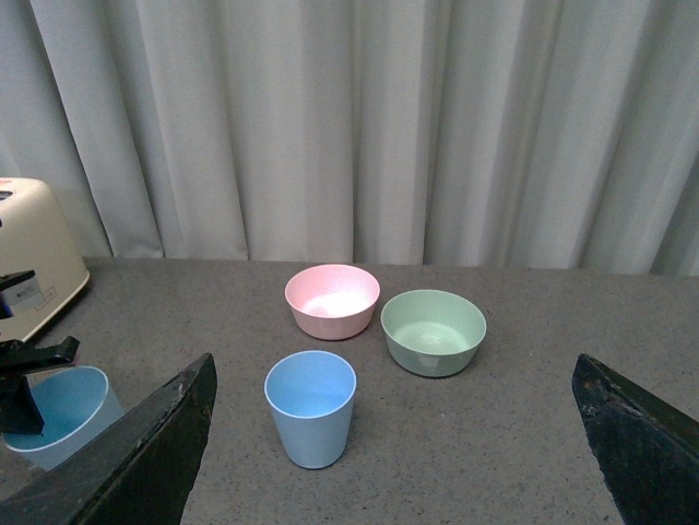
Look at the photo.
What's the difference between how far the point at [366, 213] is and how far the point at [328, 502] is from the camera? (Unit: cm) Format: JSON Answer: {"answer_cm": 32.3}
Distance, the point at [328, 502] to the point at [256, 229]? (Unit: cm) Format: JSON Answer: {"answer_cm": 44.7}
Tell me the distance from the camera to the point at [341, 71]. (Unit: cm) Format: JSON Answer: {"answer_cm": 56.1}
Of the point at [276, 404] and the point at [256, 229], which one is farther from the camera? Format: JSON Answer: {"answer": "point at [256, 229]"}
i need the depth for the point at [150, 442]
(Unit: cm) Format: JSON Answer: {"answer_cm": 7.2}
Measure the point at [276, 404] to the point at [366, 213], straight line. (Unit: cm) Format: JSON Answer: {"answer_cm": 37.8}
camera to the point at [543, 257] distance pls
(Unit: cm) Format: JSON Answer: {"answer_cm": 70.8}
